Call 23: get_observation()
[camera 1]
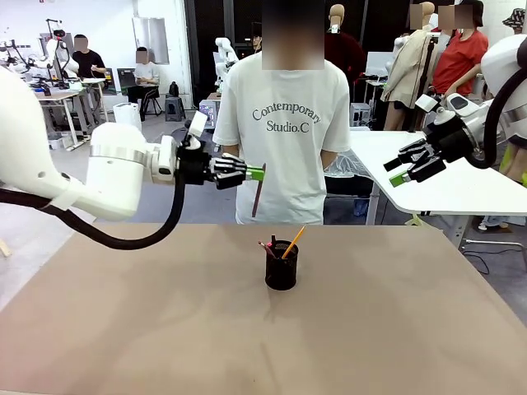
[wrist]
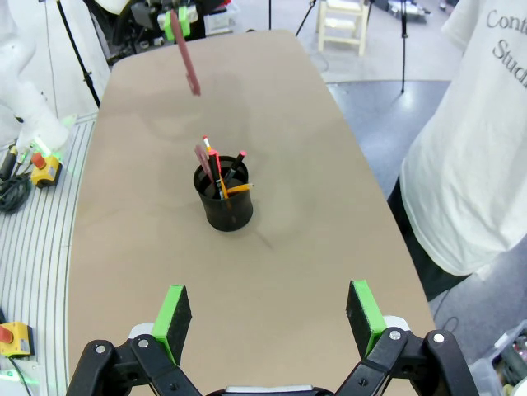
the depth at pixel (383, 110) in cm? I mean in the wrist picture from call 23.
206.3 cm
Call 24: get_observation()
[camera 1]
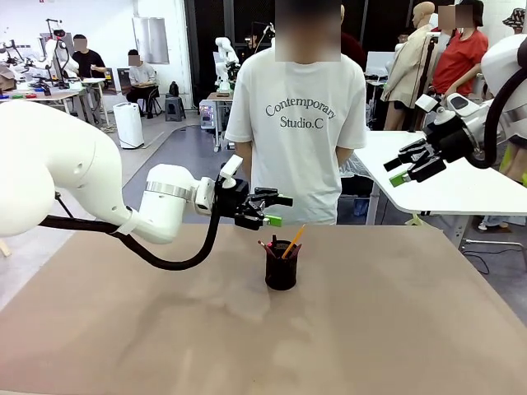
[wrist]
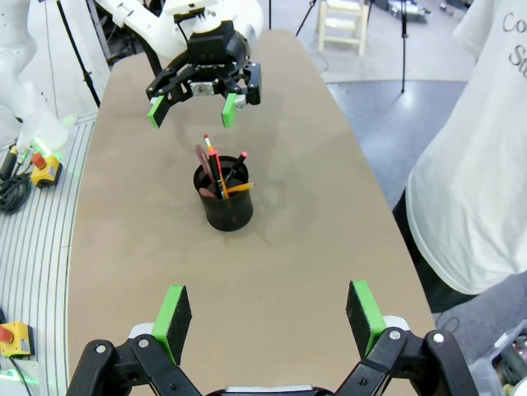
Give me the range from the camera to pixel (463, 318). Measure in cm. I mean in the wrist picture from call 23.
118.3 cm
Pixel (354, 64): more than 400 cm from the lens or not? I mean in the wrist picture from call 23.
no
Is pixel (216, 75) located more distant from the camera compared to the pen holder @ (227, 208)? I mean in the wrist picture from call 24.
no
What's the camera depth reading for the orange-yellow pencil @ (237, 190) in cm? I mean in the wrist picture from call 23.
42.9 cm
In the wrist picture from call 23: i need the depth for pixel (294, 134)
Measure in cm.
61.8 cm
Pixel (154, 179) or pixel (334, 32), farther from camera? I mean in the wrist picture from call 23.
pixel (334, 32)
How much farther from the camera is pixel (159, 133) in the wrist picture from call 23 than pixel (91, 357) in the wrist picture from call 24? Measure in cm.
55.5 cm
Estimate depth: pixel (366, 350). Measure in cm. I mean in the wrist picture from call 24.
10.0 cm
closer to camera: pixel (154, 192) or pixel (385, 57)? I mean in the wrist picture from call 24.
pixel (154, 192)
